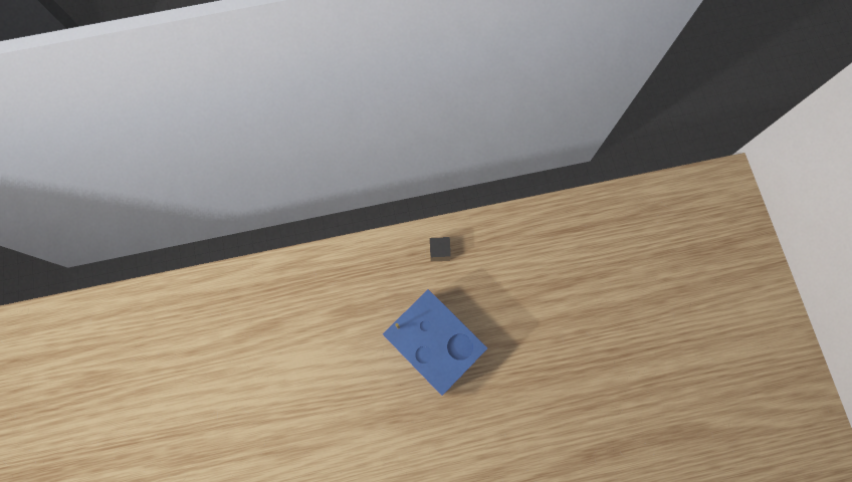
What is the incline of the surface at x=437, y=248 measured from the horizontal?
About 0°
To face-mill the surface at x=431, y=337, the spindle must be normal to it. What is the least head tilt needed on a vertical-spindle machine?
About 0°
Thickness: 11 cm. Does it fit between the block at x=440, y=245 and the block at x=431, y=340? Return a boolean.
False
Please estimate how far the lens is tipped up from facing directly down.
About 15°
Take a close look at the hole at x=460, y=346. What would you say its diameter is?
About 4 cm
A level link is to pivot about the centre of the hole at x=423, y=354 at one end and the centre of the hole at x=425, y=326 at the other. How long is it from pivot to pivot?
About 4 cm
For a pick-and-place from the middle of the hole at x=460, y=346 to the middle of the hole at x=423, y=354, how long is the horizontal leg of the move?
About 5 cm
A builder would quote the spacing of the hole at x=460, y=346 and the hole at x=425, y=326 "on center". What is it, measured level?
About 6 cm
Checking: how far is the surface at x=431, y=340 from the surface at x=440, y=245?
About 16 cm
